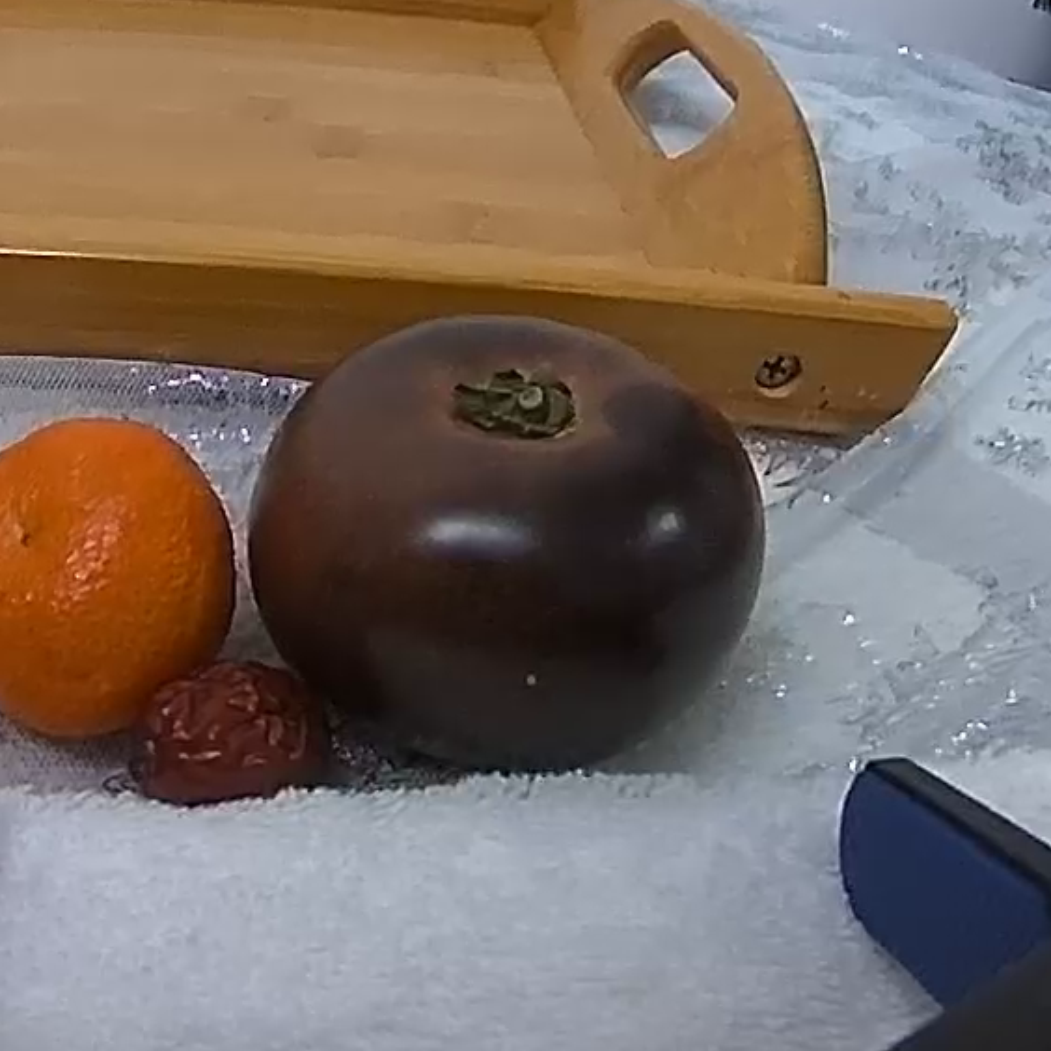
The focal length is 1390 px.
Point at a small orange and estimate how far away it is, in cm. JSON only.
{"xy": [86, 554], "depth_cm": 16.0}
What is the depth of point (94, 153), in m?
0.298
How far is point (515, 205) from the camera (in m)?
0.293
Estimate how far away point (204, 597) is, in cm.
16.2
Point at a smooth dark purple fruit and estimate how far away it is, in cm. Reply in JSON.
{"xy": [500, 537], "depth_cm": 15.2}
